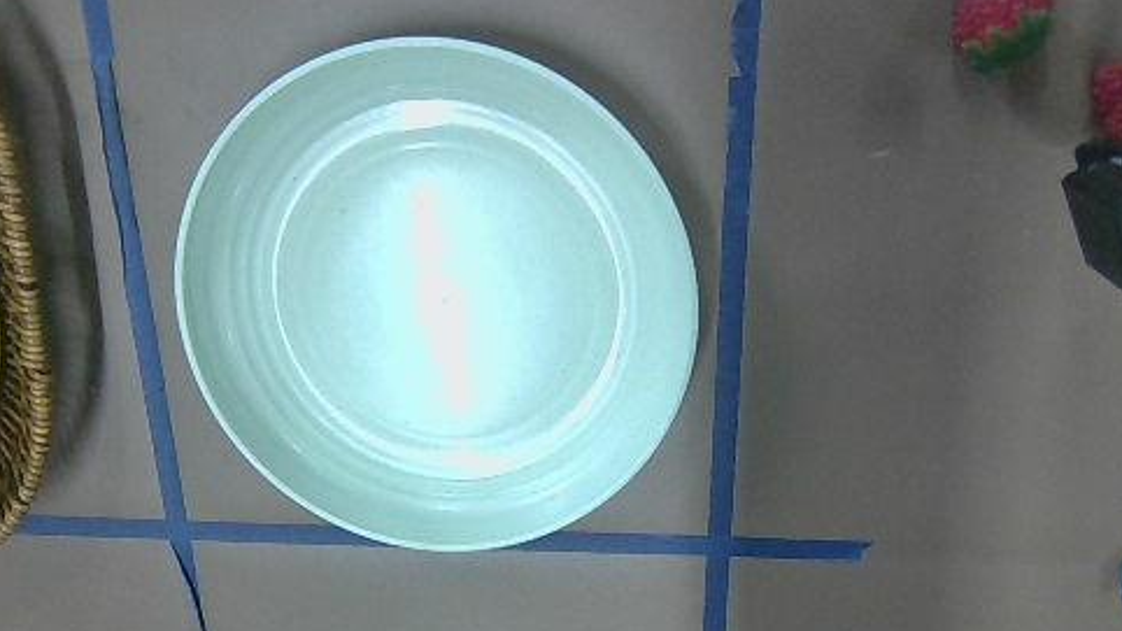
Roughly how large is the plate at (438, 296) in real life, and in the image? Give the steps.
Real size ≈ 19.4 cm
Edges: (178, 293), (694, 293)
Size in pixels = 694 − 178 = 516 px
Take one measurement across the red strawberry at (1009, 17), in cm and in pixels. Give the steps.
Real size ≈ 2.9 cm
Edges: (956, 9), (1048, 23)
Size in pixels = √((1048 − 956)² + (23 − 9)²) = 93 px
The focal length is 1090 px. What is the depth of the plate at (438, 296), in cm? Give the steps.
Depth = focal length × real size ÷ size in pixels = 1090 × 19.4 ÷ 516 = 41.0 cm
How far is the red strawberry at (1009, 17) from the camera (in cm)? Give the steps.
Depth = focal length × real size ÷ size in pixels = 1090 × 2.9 ÷ 93 = 34.0 cm
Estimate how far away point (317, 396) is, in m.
0.438
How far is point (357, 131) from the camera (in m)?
0.395
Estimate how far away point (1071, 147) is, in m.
0.388
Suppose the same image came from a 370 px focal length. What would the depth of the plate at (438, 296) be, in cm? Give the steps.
Depth = focal length × real size ÷ size in pixels = 370 × 19.4 ÷ 516 = 13.9 cm
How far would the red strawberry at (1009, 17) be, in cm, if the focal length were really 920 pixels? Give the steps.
Depth = focal length × real size ÷ size in pixels = 920 × 2.9 ÷ 93 = 28.7 cm
